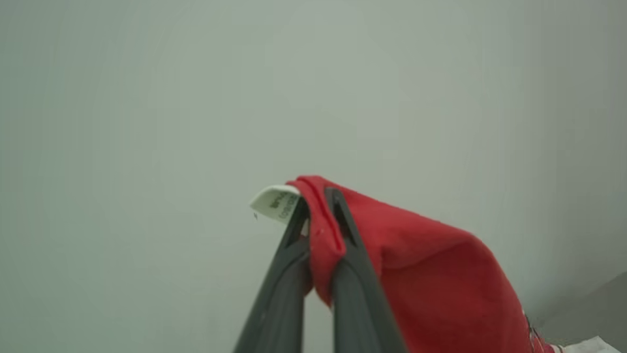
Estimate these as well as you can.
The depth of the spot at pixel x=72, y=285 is 32.5 centimeters.
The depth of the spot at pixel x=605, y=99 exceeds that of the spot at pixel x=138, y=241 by 24.3 centimeters.
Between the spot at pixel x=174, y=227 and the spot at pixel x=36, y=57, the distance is 24.0 centimeters.
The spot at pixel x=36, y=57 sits 33.2 centimeters from the camera.
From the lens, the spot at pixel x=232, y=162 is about 36.8 centimeters away.
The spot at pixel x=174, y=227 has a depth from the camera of 35.3 centimeters.
